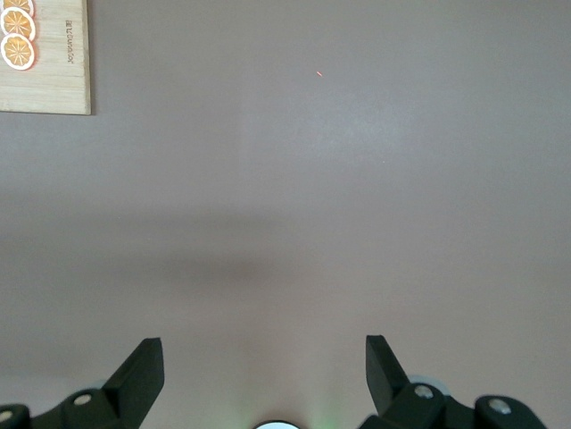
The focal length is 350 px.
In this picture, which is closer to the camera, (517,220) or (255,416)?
(517,220)

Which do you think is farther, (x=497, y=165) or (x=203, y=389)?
(x=203, y=389)

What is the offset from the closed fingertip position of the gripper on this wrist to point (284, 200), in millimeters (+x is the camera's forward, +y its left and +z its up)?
(481, -4, 88)

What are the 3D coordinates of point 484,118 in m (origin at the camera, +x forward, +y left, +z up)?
(0.617, -0.353, 0.175)

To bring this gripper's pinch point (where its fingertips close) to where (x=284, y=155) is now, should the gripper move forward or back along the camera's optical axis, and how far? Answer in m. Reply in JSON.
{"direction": "forward", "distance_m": 0.469}

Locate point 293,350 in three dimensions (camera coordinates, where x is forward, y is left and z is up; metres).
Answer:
(0.690, -0.011, -0.270)

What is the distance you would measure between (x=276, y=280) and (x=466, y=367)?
0.42 metres

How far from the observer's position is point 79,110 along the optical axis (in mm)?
617

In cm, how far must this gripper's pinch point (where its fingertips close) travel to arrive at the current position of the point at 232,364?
59.3

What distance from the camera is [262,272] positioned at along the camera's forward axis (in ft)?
2.19

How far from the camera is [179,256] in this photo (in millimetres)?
664

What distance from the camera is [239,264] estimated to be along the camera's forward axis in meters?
0.67

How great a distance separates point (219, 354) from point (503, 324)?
56.9 centimetres

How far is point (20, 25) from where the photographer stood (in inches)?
23.17

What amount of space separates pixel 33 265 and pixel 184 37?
52.3 centimetres

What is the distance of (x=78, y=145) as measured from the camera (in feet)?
2.08

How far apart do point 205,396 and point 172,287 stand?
0.793 feet

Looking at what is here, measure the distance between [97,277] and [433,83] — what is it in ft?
2.38

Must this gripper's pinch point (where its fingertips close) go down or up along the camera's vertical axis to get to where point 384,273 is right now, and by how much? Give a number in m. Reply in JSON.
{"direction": "down", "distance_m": 0.050}

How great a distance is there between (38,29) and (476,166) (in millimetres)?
812

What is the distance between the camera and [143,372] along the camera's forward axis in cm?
13.0

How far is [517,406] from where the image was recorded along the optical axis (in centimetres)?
9.4

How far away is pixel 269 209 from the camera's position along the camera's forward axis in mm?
648

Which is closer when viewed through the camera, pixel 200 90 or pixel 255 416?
pixel 200 90

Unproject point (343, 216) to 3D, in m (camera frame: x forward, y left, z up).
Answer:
(0.648, -0.105, -0.001)
